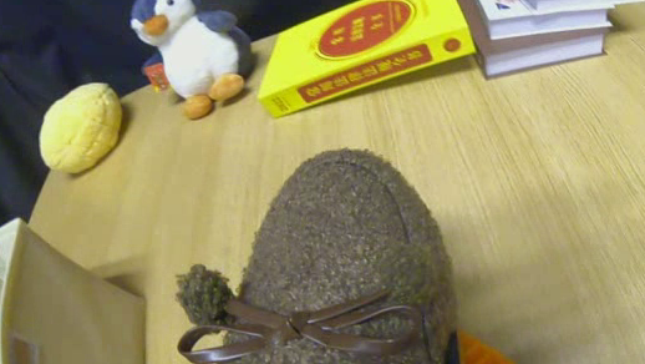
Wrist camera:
camera-to-point x=207, y=29 distance (centimetres)	53.4
nearer the camera, the fuzzy brown shoe @ x=339, y=279 or point x=350, y=347	point x=350, y=347
distance between point x=294, y=141 and the fuzzy brown shoe @ x=339, y=279 (centimetres)	34.4
far object point x=436, y=125 vs point x=504, y=348	point x=436, y=125
point x=294, y=141 depth (centimetres)	46.6
